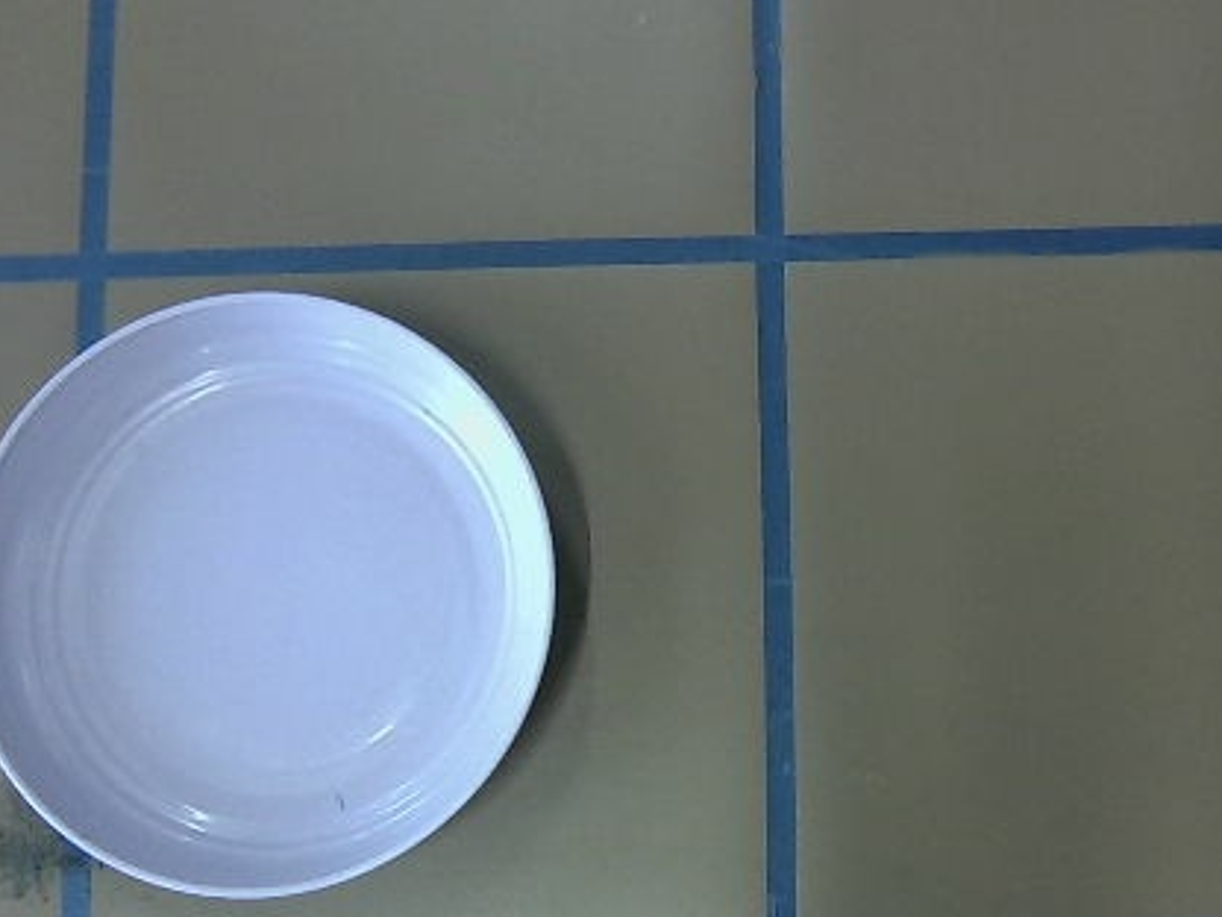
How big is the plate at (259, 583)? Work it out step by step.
Physical size ≈ 19.7 cm
Edges: (38, 811), (468, 380)
Size in the image = sqrt((468 - 38)^2 + (811 - 380)^2) = 609 px
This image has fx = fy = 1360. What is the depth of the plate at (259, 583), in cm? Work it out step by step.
Distance from the camera = focal length * physical size / size in the image = 1360 * 19.7 / 609 = 44.0 cm
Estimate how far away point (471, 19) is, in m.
0.481
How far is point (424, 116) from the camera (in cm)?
47.8
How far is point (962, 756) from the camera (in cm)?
45.5
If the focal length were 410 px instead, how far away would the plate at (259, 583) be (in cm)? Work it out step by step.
Distance from the camera = focal length * physical size / size in the image = 410 * 19.7 / 609 = 13.3 cm
